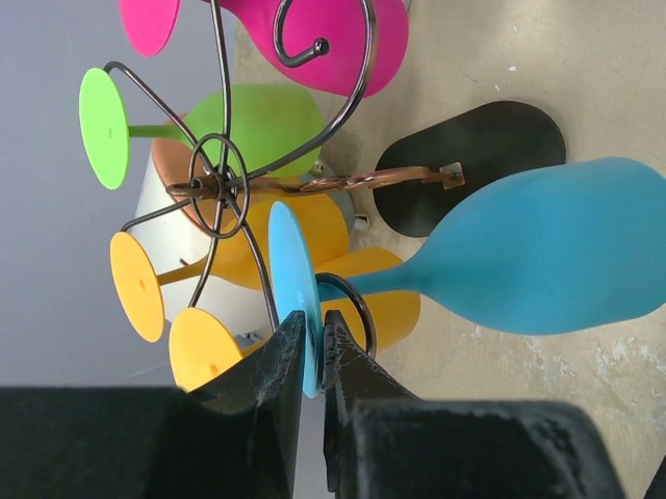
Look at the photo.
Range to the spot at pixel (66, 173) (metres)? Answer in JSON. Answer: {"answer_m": 0.563}
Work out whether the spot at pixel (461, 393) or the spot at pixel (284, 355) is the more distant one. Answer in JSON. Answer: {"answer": "spot at pixel (461, 393)"}
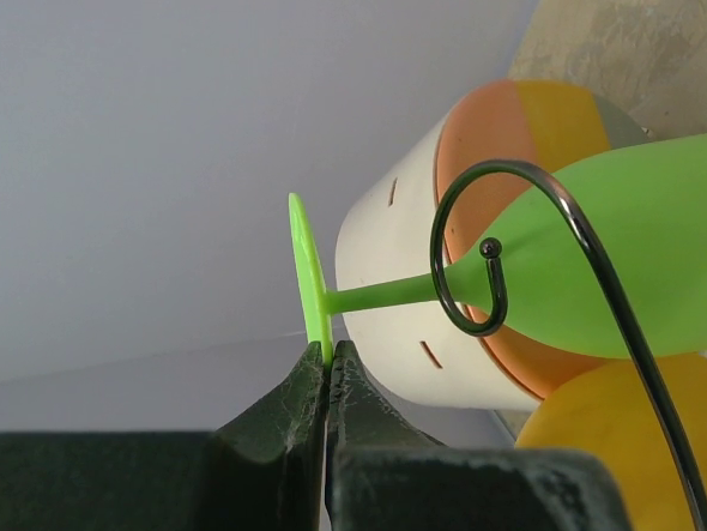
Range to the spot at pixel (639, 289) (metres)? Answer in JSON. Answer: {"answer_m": 0.138}
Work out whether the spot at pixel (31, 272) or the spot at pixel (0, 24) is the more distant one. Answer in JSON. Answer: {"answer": "spot at pixel (31, 272)"}
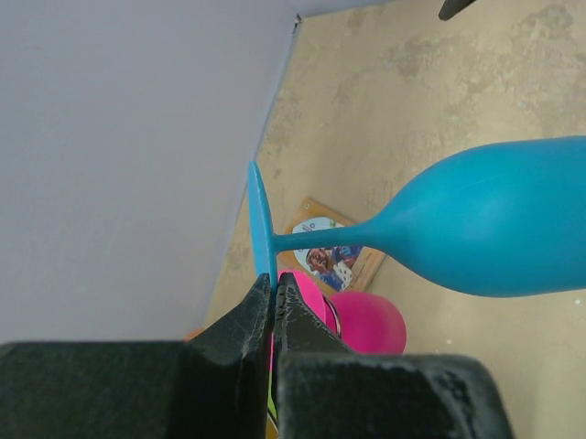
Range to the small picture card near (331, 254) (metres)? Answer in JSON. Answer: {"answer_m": 0.632}
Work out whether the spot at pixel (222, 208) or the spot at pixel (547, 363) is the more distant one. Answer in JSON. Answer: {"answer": "spot at pixel (222, 208)"}
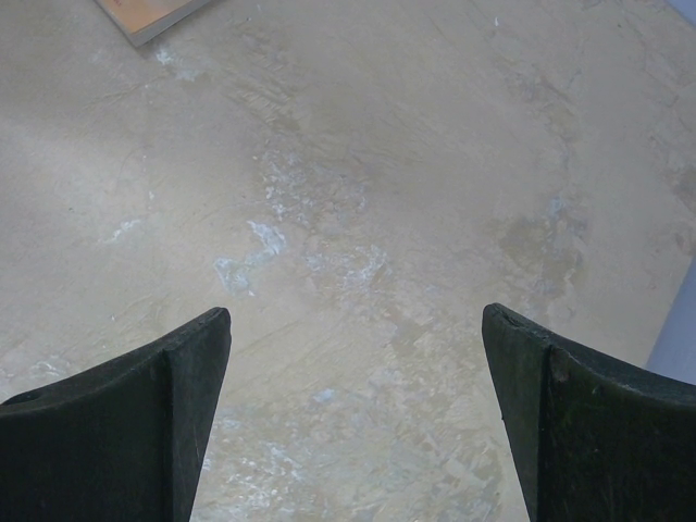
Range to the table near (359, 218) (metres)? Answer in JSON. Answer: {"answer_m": 0.337}
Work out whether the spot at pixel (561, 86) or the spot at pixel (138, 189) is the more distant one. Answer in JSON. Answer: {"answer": "spot at pixel (561, 86)"}
